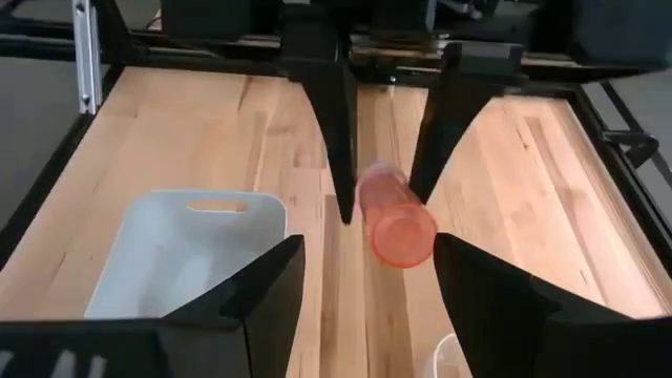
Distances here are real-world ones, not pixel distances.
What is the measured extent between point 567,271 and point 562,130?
24.8 centimetres

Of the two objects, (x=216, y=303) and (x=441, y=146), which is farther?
(x=441, y=146)

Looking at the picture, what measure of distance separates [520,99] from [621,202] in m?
0.216

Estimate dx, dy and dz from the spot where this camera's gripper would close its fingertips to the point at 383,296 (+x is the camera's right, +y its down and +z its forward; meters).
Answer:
(0.030, 0.094, 0.241)

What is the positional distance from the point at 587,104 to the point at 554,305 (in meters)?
0.625

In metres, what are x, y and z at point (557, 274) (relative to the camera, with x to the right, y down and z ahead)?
(0.242, 0.099, 0.385)

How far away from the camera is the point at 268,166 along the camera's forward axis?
43.3cm

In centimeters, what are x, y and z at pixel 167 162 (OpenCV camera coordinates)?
(-22.0, -3.2, 42.2)

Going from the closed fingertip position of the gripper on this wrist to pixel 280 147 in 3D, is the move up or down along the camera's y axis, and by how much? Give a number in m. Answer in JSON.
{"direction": "up", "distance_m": 0.072}

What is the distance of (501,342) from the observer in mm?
70

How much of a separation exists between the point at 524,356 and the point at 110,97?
0.575 metres

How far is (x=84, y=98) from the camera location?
0.454 meters

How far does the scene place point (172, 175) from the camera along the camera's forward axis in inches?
16.16

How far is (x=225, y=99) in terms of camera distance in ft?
1.631

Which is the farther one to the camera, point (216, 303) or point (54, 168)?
point (54, 168)

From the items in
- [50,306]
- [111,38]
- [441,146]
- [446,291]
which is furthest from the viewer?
[111,38]

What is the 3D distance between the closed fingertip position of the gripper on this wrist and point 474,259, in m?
0.033

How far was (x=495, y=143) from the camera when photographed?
498mm

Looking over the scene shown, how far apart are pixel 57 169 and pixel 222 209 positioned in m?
0.231

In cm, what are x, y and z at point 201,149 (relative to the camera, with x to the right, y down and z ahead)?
(-18.5, -4.9, 43.8)

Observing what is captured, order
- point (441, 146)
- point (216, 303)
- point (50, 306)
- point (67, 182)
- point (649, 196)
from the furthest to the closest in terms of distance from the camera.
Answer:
point (649, 196)
point (67, 182)
point (50, 306)
point (441, 146)
point (216, 303)

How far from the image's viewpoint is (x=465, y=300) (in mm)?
84

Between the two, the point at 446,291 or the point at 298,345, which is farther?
the point at 298,345

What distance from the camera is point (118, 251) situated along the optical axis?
273mm

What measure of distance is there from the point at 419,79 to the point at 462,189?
0.210 meters

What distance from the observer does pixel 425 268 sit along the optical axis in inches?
14.72

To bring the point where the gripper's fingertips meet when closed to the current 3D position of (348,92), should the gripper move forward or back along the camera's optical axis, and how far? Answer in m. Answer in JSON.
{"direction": "forward", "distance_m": 0.039}
